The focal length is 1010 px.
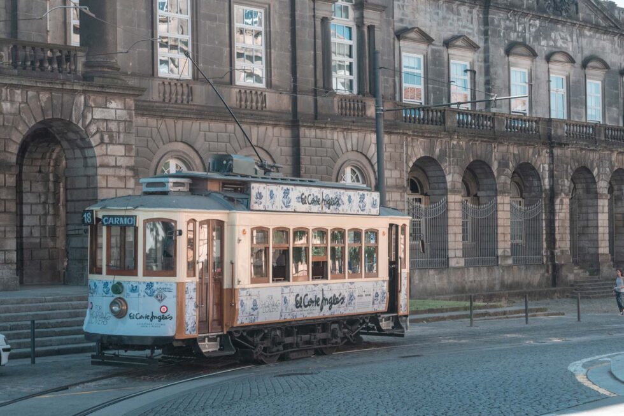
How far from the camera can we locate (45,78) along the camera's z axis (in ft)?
81.3

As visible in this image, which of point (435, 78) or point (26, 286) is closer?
point (26, 286)

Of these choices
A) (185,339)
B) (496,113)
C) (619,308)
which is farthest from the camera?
(496,113)

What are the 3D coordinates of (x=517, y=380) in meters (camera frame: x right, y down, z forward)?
(3.17, 2.67, 15.57)

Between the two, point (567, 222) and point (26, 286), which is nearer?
point (26, 286)

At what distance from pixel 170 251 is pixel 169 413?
425 cm

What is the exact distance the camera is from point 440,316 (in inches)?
1173

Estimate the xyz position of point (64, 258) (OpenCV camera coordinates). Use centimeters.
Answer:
(-709, 144, 2891)

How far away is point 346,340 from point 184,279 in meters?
5.32

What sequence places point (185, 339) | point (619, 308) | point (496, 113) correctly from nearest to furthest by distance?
point (185, 339), point (619, 308), point (496, 113)

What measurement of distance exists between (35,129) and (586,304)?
22.6 meters

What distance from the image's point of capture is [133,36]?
28.7 metres

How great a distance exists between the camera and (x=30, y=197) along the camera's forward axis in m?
28.3

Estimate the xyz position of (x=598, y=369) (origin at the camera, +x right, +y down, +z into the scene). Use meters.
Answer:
(4.84, 2.72, 17.05)

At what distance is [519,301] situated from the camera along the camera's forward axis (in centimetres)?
3953

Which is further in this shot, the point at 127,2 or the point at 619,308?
the point at 619,308

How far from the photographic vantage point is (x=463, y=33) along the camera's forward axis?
4175cm

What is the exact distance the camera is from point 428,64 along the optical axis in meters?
40.2

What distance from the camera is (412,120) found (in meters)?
37.2

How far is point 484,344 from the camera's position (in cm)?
2228

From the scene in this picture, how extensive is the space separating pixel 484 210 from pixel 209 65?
583 inches

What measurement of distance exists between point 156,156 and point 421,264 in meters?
12.1

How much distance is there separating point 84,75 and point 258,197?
9238 millimetres
